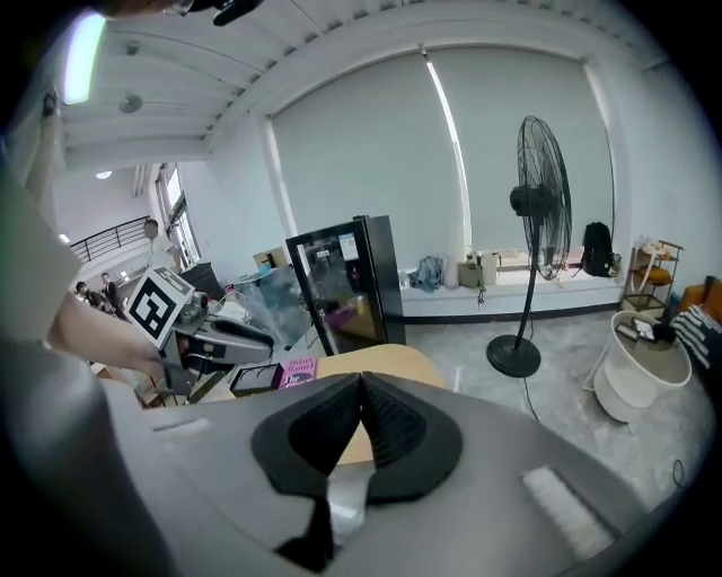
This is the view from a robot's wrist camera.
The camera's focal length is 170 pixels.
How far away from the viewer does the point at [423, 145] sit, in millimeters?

1119 mm

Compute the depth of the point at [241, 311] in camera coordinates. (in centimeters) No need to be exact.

136 cm

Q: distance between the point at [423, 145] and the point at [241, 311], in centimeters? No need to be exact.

212 cm

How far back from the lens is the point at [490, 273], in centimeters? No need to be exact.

120 cm

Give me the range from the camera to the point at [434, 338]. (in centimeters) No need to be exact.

140 cm

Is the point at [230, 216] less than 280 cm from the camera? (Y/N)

Y

